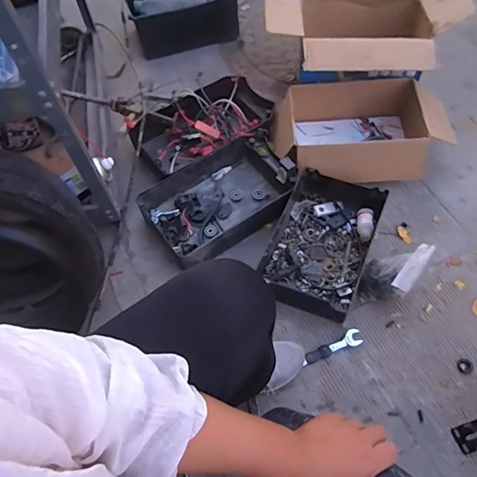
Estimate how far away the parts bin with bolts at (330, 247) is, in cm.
93.9
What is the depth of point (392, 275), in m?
0.827
